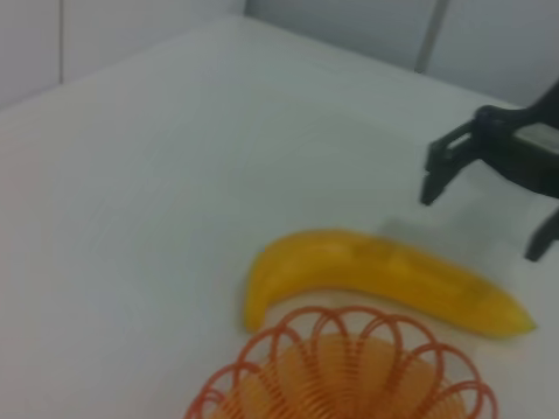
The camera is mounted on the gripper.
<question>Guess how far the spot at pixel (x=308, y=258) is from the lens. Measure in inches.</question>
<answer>That's 19.1 in.</answer>
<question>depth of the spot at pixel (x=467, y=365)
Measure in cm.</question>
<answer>It's about 47.2 cm away.</answer>
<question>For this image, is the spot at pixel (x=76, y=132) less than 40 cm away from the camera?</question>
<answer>no</answer>
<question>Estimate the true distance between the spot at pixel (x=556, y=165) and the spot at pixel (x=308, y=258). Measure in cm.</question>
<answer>I get 17.1 cm.</answer>
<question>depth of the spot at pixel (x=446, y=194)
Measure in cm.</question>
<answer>About 68.1 cm.</answer>
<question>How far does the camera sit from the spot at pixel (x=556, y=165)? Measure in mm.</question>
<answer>About 471 mm from the camera.</answer>
